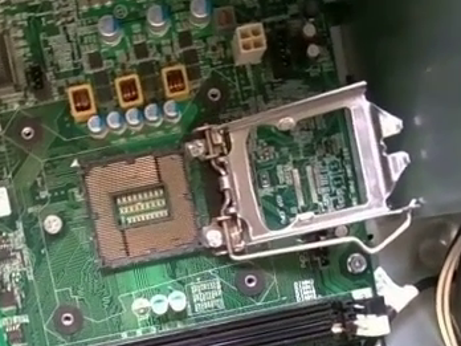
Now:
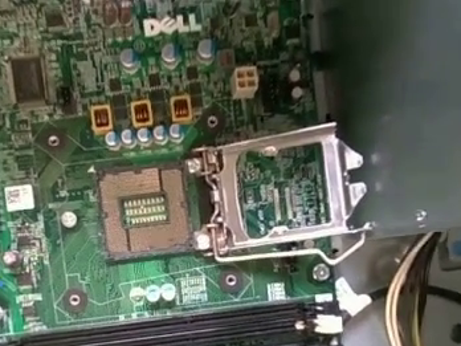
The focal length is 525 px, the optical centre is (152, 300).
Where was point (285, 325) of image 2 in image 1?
[319, 329]
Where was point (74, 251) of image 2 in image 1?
[63, 261]
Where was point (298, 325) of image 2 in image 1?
[335, 328]
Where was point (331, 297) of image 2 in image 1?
[371, 292]
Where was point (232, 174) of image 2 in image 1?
[243, 155]
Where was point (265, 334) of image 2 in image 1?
[296, 342]
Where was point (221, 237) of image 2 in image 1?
[236, 231]
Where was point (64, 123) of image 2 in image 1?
[38, 111]
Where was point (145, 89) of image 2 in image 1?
[130, 62]
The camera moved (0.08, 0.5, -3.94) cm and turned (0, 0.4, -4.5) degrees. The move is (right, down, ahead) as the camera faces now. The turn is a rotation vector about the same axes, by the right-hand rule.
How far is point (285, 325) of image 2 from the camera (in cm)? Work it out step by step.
Same point in image 1: (319, 329)
Lens distortion: small
Without the rotation = (319, 329) rotated by (0, -0.4, 4.5) degrees = (312, 342)
Disparity in x = 312 - 285 = 27 px
Pixels from centre = 312 - 152 = 160 px
Depth = (focal length * move right - pixels from centre * move ahead) / disparity = (525 * 0.08 - 160 * (-3.94)) / 27 = (42 - (-630.4)) / 27 = 672.4 / 27 = 24.9 cm
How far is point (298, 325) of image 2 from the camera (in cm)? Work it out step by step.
Same point in image 1: (335, 328)
Lens distortion: small
Without the rotation = (335, 328) rotated by (0, -0.4, 4.5) degrees = (328, 342)
Disparity in x = 328 - 298 = 30 px
Pixels from centre = 328 - 152 = 176 px
Depth = (focal length * move right - pixels from centre * move ahead) / disparity = (525 * 0.08 - 176 * (-3.94)) / 30 = (42 - (-693.44)) / 30 = 735.44 / 30 = 24.5 cm
